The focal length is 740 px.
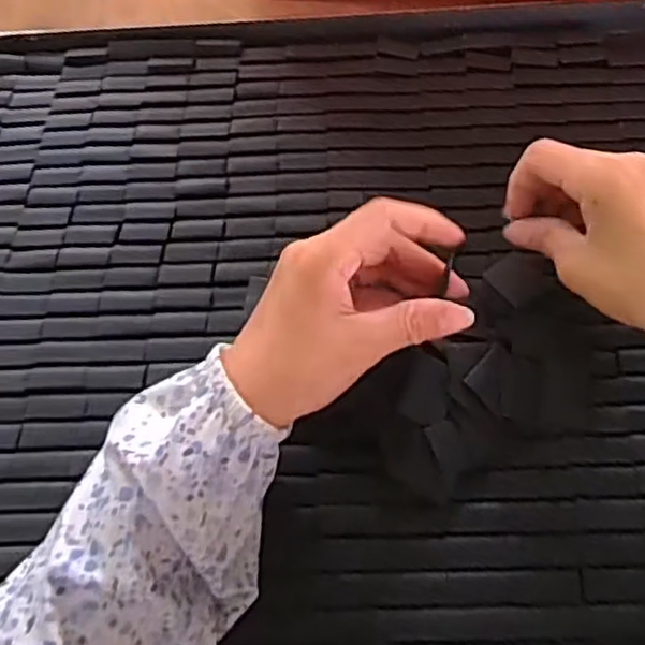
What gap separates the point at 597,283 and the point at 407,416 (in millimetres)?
123

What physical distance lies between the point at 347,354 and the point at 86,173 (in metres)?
0.25

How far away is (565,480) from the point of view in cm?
39.5

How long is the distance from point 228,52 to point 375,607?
366mm

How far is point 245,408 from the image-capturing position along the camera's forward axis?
1.124ft

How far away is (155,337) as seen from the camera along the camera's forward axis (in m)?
0.46

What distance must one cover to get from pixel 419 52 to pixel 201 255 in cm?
20.8

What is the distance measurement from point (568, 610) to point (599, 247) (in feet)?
0.57

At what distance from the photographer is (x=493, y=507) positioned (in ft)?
1.30

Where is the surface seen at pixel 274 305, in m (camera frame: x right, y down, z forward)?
(-0.021, -0.011, 0.359)

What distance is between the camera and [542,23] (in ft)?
1.61

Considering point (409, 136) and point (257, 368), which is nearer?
point (257, 368)

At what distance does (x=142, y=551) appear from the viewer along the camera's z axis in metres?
0.35

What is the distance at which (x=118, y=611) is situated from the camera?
13.88 inches

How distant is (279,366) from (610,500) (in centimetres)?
18.2

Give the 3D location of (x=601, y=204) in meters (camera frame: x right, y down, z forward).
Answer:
(0.130, -0.055, 0.330)

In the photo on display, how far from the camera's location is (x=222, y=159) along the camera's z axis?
0.49 m

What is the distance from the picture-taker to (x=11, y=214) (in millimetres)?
496

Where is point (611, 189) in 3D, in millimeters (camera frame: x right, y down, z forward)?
(134, -62, 327)

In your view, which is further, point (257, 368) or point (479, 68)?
point (479, 68)
